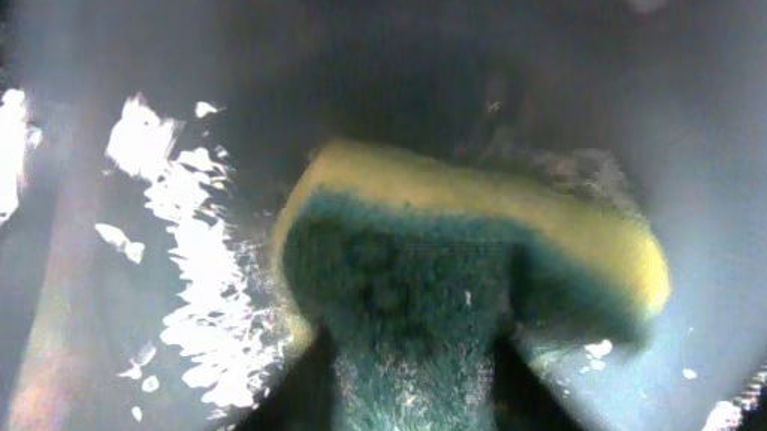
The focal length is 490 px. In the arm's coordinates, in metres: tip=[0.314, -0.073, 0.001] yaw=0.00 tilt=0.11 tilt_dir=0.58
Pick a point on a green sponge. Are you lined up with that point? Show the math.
Green sponge: at (434, 252)
Going straight down, the gripper lands at: (408, 351)
Error right in the image ≈ 0.003 m
Error up in the image ≈ 0.027 m
Image right, in the arm's axes = (cos(yaw), sin(yaw)) = (cos(0.00), sin(0.00)) = (1.000, 0.000)
Image up, in the arm's axes = (-sin(yaw), cos(yaw)) = (0.000, 1.000)
Move = error right × image right + error up × image up = 0.003 × (1.000, 0.000) + 0.027 × (0.000, 1.000) = (0.003, 0.027) m
Target = tip + move = (0.314, -0.073) + (0.003, 0.027) = (0.317, -0.046) m
Length of the move = √(0.003² + 0.027²) = 0.027 m
Lined up (within 0.02 m)? 0.027 ≥ 0.02, so no
